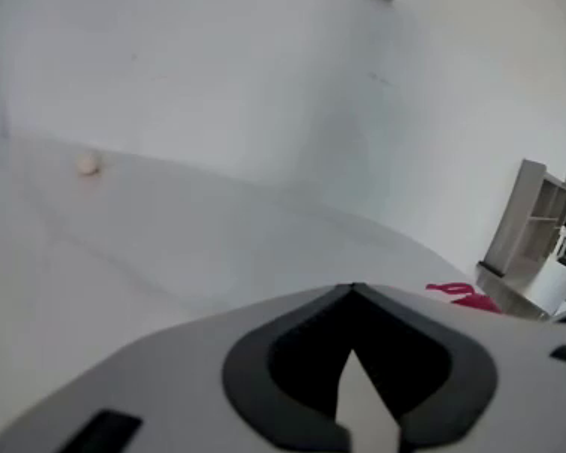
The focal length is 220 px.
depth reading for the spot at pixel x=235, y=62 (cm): 41.7
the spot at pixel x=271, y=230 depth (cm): 35.5
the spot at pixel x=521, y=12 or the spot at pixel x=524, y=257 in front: spot at pixel x=521, y=12
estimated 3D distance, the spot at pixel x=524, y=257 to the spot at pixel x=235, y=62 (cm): 177.4
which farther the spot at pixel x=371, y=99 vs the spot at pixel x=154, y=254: spot at pixel x=371, y=99
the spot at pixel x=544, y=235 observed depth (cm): 82.5
